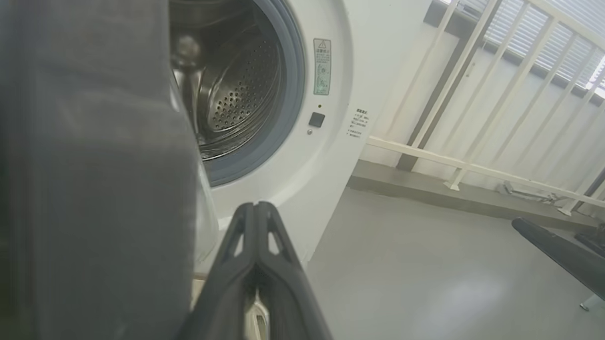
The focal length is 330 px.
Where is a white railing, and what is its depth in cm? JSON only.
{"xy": [565, 141], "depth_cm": 158.8}
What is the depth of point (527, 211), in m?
1.662
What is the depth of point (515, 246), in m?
1.403
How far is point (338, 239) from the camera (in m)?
1.070
